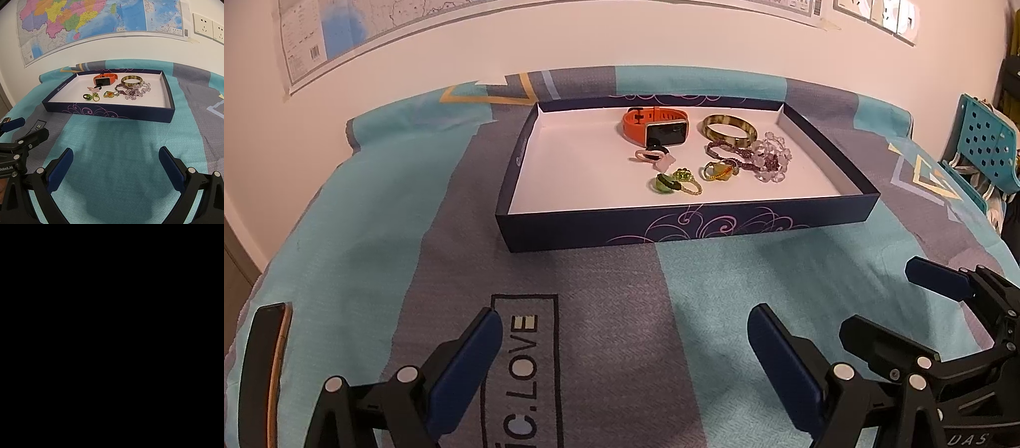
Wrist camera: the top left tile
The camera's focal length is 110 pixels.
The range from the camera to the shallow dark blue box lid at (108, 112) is 7 inches.
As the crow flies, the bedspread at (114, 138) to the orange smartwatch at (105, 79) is 7 inches.
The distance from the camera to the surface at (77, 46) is 15 inches.
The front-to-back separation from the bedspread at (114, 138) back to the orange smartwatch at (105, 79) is 5 inches.
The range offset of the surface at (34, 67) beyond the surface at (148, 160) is 15 inches.
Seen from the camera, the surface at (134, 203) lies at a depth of 3 inches.
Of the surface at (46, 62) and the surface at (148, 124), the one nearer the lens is the surface at (148, 124).
